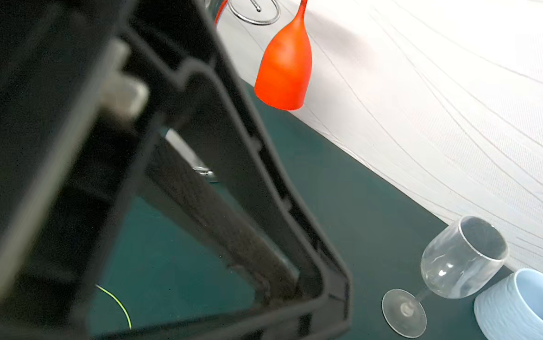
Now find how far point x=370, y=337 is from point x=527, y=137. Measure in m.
roughly 0.367 metres
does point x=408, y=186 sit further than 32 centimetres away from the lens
yes
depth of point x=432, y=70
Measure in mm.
roughly 512 millimetres
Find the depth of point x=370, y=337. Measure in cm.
roughly 41.5 centimetres
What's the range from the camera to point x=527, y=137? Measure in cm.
roughly 46.3 centimetres
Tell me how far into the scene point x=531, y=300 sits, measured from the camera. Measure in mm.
roughly 436 millimetres
